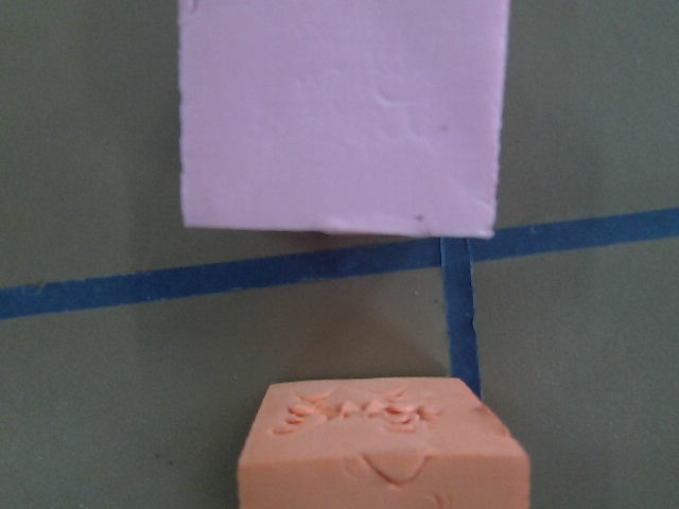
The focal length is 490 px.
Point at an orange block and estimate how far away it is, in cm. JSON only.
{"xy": [376, 442], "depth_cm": 11.0}
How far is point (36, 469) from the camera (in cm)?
16.2
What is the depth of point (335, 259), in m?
0.157
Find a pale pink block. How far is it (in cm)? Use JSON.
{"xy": [337, 116], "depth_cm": 9.5}
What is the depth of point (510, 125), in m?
0.155
